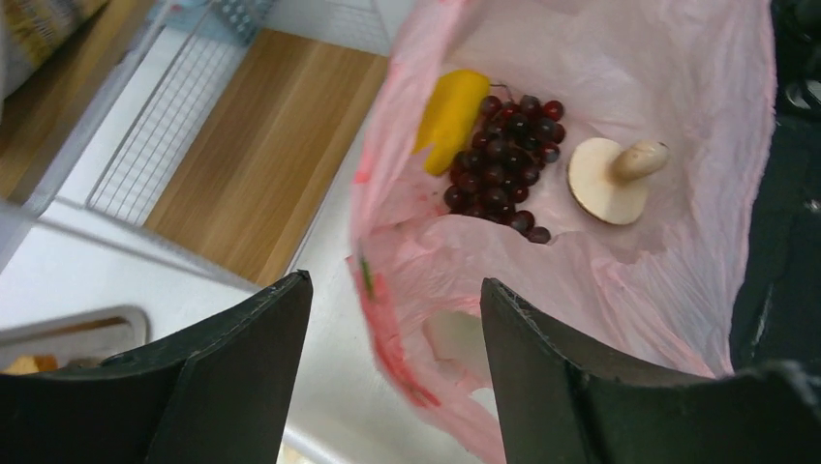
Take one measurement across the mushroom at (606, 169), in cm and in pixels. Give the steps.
True size: about 7.0 cm
Endpoints: (573, 153), (648, 190)
Size in pixels = sqrt((648 - 573)^2 + (190 - 153)^2) = 84 px
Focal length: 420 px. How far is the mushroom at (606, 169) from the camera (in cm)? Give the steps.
Distance = focal length * true size / size in pixels = 420 * 7.0 / 84 = 35.0 cm
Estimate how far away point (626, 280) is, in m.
0.234
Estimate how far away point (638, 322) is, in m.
0.220
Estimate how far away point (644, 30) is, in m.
0.307
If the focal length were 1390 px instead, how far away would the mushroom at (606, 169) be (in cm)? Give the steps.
Distance = focal length * true size / size in pixels = 1390 * 7.0 / 84 = 115.8 cm
